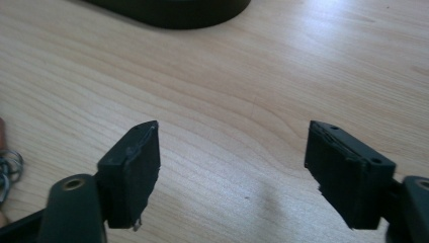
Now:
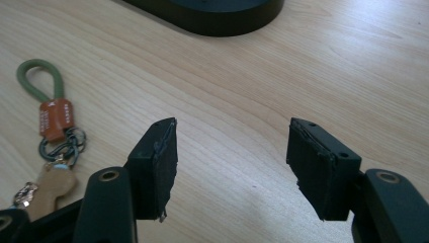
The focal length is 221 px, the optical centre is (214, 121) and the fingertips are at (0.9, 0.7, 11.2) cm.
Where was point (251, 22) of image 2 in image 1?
[221, 12]
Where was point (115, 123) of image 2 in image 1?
[65, 138]
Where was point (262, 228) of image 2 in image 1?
out of view
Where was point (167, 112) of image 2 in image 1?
[131, 119]
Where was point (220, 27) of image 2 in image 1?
[187, 19]
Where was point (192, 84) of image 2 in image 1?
[160, 84]
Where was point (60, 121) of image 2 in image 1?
out of view
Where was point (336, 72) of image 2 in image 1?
[317, 59]
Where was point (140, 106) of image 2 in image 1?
[96, 115]
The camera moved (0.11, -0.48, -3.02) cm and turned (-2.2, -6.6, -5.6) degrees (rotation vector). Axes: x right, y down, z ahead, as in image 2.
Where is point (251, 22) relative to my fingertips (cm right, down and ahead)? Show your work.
Same point in image 1: (221, 12)
Lens distortion: small
Without the rotation = (221, 12) rotated by (2.2, 6.6, 5.6) degrees = (259, 2)
Parallax in y = 2 - 22 = -20 px
Pixels from centre = 2 - 121 = -119 px
Depth = (focal length · move down - pixels from centre · move ahead) / parallax = (221 · (-0.48) - (-119) · (-3.02)) / (-20) = (-106.08 - 359.38) / (-20) = -465.46 / (-20) = 23.3 cm
Right of the camera = (x - centre x) · depth / focal length = (251 - 214) · 23.3 / 221 = 3.9 cm
Down from the camera = (y - centre y) · depth / focal length = (22 - 121) · 23.3 / 221 = -10.4 cm
From the fingertips = (right, down, depth) - fingertips = (3.9, -10.4, 23.3) - (0.9, 0.7, 11.2) = (3.0, -11.1, 12.1) cm
Between the fingers? no
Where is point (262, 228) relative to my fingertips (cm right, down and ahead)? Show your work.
Same point in image 1: out of view, so can't triangulate
Estimated depth ≈ 14.7 cm
Right of the camera = (x - centre x) · depth / focal length = (262 - 214) · 14.7 / 221 = 3.2 cm
Down from the camera = (y - centre y) · depth / focal length = (228 - 121) · 14.7 / 221 = 7.1 cm
From the fingertips = (right, down, depth) - fingertips = (3.2, 7.1, 14.7) - (0.9, 0.7, 11.2) = (2.3, 6.4, 3.5) cm
Between the fingers? no
